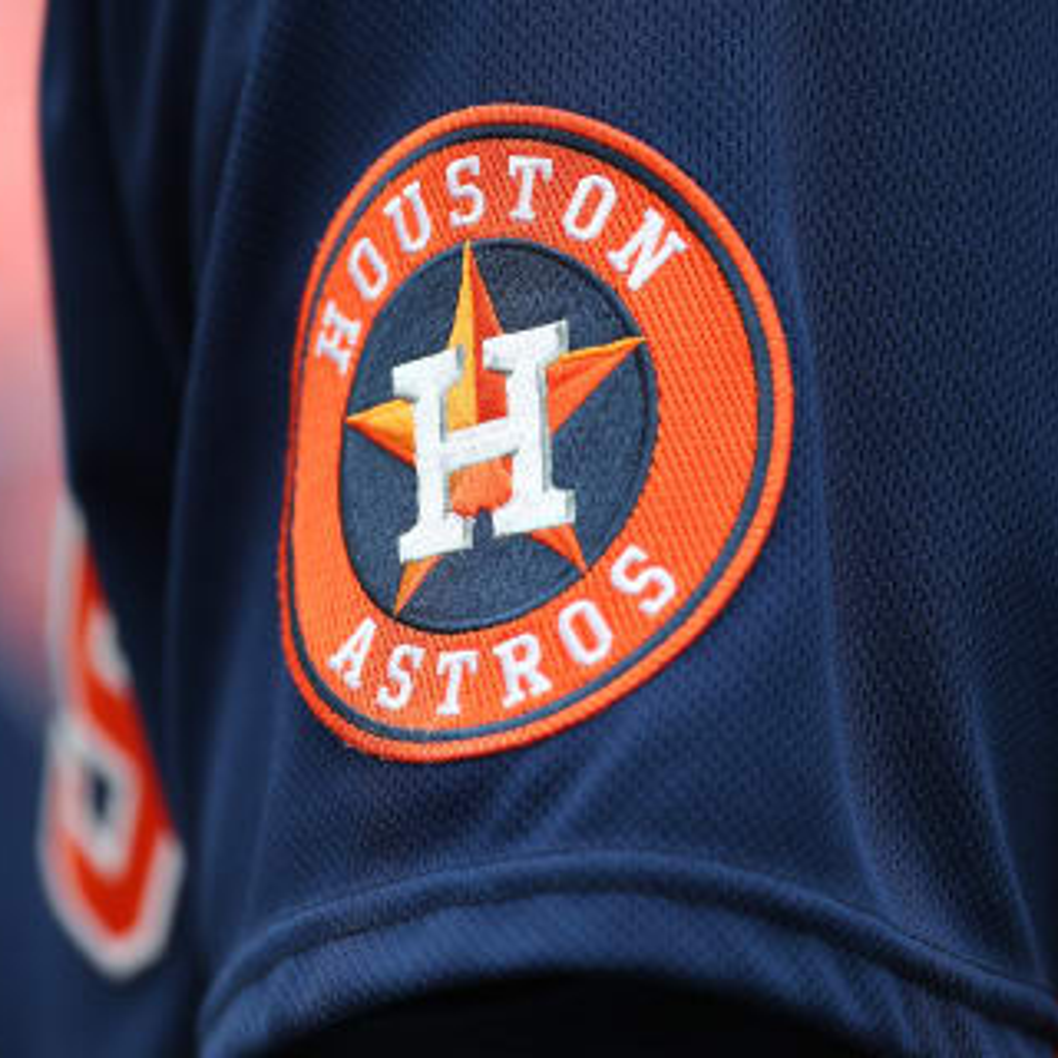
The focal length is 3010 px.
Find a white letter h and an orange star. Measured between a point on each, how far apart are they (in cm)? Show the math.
White letter h: pixel (484, 441), depth ≈ 45.6 cm
Orange star: pixel (484, 408), depth ≈ 45.7 cm
Offset across the image ≈ 0.5 cm
Depth offset = 45.7 − 45.6 = 0.1 cm
Distance = √(offset across the image² + depth offset²) = √(0.5² + 0.1²) = 0.5 cm
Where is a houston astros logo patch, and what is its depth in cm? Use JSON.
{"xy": [520, 431], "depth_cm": 45.2}
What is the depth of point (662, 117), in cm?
45.2
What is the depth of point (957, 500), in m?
0.454
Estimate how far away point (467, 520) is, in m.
0.454
